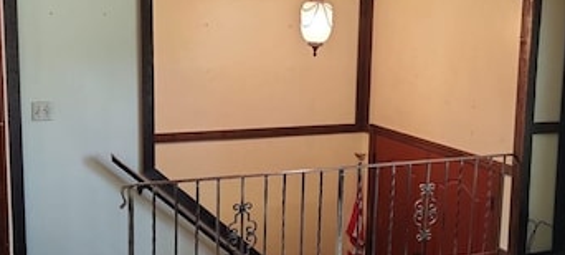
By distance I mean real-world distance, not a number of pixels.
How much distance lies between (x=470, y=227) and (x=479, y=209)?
151mm

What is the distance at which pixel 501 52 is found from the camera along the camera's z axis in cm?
490

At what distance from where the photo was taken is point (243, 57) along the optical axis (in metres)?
6.03

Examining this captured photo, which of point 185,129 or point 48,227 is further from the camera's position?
point 185,129

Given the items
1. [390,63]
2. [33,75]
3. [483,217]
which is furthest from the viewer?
[390,63]

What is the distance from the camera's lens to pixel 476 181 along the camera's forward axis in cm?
521

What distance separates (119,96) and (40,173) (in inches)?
24.0

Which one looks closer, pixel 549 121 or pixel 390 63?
pixel 549 121

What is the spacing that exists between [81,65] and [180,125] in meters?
1.59

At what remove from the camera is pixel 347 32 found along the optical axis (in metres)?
6.36

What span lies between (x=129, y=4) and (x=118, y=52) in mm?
282

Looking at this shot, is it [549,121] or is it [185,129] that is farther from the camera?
[185,129]

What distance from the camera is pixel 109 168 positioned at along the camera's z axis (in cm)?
453

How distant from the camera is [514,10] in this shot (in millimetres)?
4763

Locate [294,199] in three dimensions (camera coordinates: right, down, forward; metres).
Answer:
(0.11, 0.60, 6.38)

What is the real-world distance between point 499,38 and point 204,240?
2.36 metres

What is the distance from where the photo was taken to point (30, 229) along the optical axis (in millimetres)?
4405

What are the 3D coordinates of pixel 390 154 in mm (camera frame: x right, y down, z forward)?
(900, 227, 6276)

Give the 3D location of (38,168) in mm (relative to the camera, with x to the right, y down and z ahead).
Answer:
(-1362, 227, 4380)

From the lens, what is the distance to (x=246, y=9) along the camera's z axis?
5.97 metres

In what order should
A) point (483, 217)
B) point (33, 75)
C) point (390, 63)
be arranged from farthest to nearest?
1. point (390, 63)
2. point (483, 217)
3. point (33, 75)

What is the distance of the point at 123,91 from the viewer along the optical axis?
4.50 meters

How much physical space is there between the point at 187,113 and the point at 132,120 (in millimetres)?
1365
